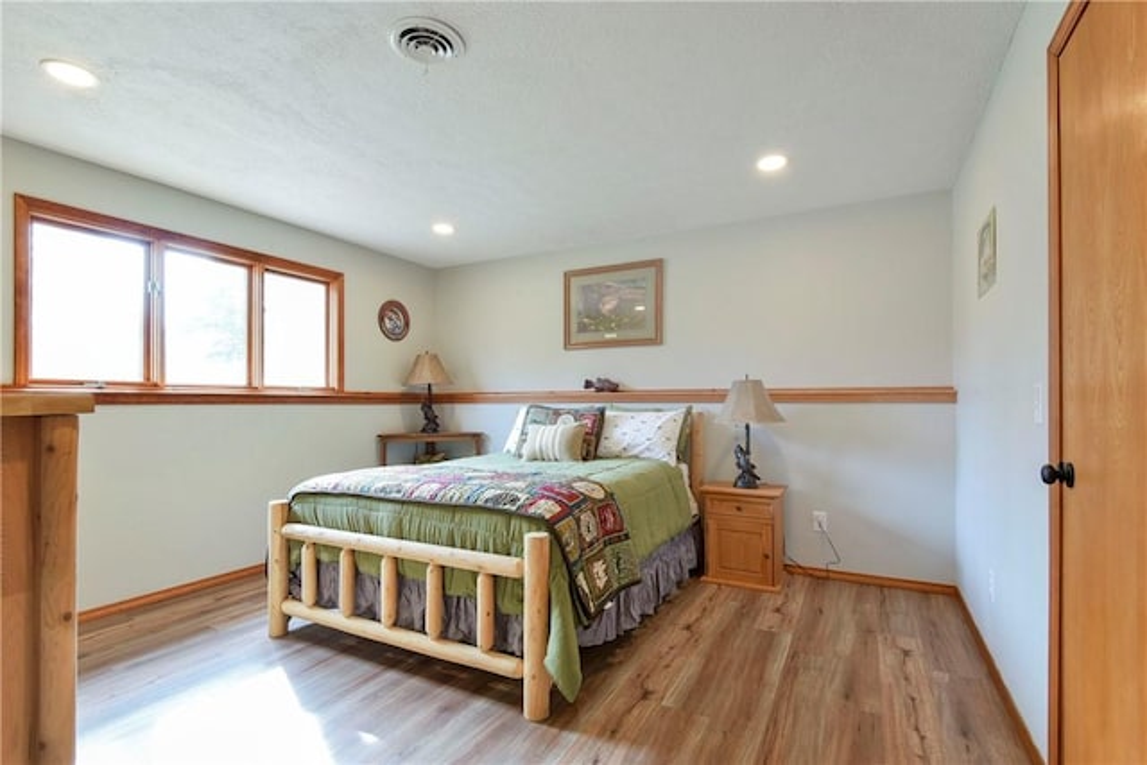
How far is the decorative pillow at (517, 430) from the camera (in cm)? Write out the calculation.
Endpoints: (526, 404), (509, 455)
Physical size ≈ 39.0 cm
Size in the image = √((526 − 509)² + (455 − 404)²) = 54 px
Focal length ≈ 520 px
Depth = focal length × physical size / size in the image = 520 × 39.0 / 54 = 375.6 cm
